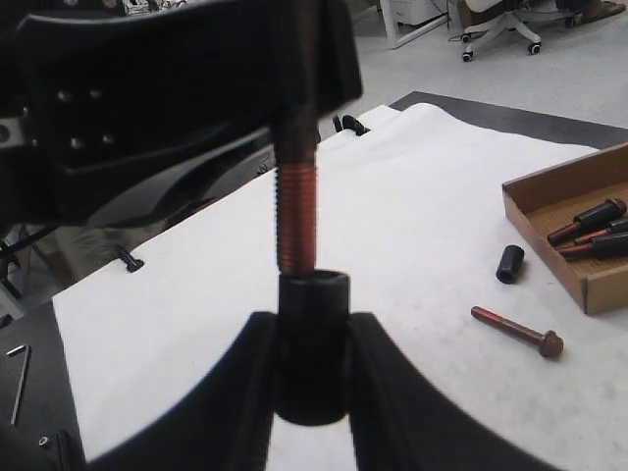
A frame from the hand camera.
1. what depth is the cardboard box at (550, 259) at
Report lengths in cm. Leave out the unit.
41.3
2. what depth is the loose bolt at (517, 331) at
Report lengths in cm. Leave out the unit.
37.7
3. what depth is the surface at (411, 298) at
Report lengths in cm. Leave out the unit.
45.2
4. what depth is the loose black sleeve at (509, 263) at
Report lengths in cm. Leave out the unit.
42.7
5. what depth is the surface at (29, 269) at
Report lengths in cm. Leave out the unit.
261.8
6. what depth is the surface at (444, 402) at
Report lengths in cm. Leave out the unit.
7.9
